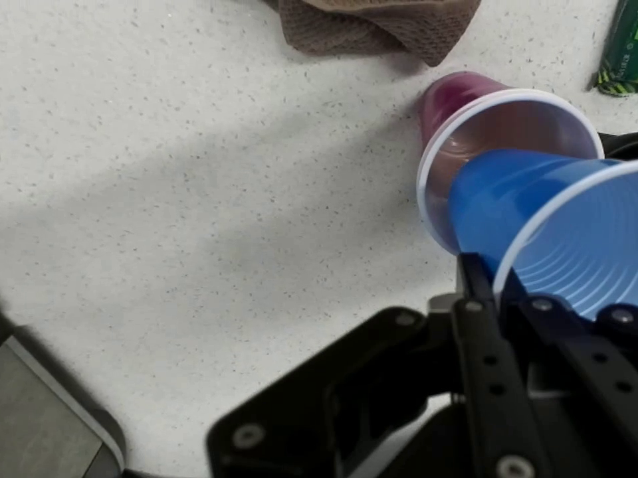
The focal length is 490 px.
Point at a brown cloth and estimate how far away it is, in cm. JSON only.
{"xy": [331, 27], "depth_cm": 28.1}
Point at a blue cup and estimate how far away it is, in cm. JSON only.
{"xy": [612, 231], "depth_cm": 20.3}
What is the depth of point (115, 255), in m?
0.386
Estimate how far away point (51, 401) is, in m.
0.416
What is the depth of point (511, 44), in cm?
32.7
